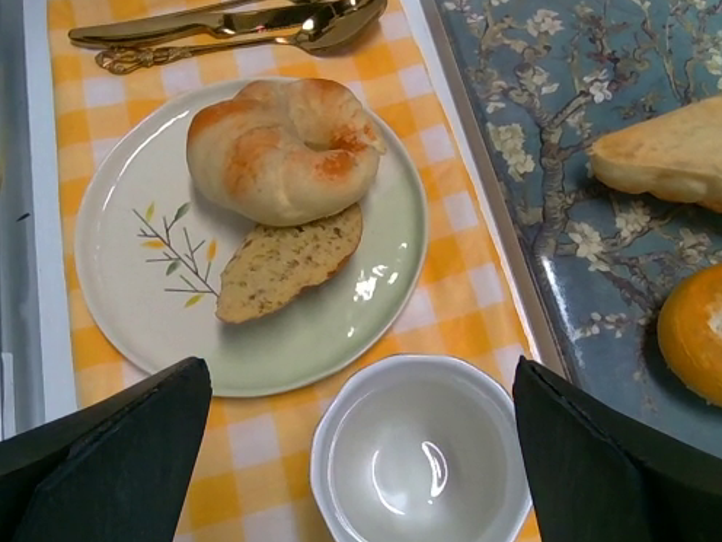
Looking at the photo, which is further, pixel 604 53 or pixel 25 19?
pixel 25 19

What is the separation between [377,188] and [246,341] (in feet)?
0.40

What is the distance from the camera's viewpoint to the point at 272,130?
12.17 inches

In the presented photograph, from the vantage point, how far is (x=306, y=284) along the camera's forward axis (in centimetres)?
29.8

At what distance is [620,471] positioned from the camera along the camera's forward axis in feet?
0.28

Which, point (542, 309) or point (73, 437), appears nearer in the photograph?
point (73, 437)

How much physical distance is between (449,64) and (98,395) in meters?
0.31

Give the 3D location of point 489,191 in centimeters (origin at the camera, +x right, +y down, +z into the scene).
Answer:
(8.1, -4.9, 35.8)

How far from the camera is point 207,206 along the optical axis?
35.9 cm

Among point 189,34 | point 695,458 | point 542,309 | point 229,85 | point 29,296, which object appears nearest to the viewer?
point 695,458

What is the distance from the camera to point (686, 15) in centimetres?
40.3

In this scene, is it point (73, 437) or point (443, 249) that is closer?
point (73, 437)

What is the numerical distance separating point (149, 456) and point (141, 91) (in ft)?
1.15

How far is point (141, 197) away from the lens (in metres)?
0.36

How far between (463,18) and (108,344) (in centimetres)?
32.3

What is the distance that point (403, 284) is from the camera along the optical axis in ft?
1.09

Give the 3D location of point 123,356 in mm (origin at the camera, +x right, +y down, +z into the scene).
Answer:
(-135, 49, 327)

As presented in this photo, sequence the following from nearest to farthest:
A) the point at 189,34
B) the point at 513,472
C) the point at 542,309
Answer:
1. the point at 513,472
2. the point at 542,309
3. the point at 189,34

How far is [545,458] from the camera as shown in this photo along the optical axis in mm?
122

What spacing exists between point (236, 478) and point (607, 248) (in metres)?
0.25

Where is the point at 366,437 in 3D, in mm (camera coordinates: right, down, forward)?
(2, 68, 228)

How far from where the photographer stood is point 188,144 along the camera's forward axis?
0.32 meters

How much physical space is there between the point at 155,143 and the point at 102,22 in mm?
117
